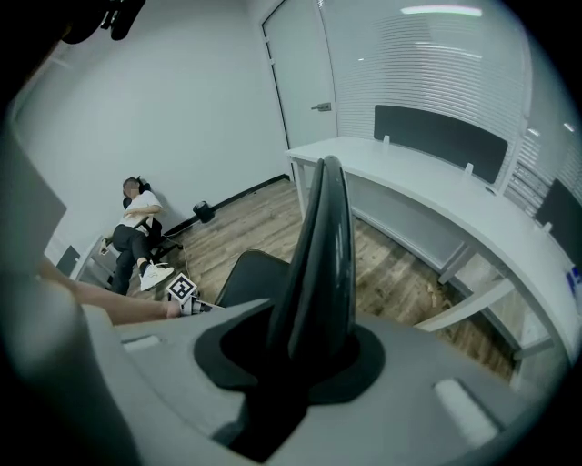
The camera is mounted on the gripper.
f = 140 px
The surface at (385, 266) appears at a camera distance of 94 cm.
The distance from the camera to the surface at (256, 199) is 197 cm.
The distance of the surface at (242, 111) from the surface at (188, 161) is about 95 cm.
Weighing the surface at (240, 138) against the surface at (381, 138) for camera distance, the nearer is the surface at (381, 138).
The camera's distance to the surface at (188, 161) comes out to 139 cm.
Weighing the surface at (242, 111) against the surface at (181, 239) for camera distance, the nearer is the surface at (242, 111).
